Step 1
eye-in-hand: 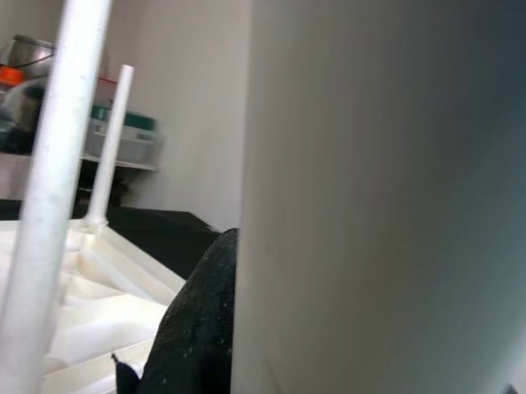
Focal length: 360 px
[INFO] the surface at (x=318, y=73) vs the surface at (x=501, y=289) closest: the surface at (x=501, y=289)
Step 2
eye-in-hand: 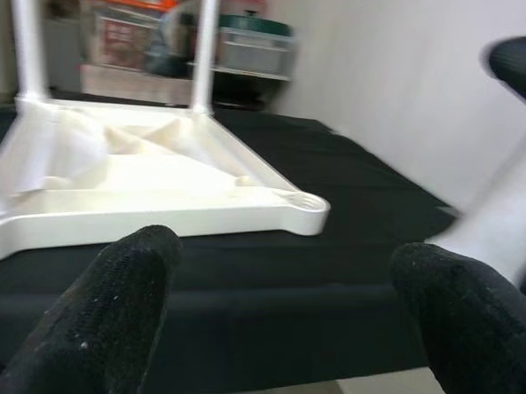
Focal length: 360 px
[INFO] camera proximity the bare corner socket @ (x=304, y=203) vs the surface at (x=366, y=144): the bare corner socket @ (x=304, y=203)
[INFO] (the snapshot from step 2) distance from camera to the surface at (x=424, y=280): 3.4 in
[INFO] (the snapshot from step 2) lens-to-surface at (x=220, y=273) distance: 14.3 in
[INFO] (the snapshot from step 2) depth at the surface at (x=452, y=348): 2.9 in
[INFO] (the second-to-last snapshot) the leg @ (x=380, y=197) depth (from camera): 2.5 in
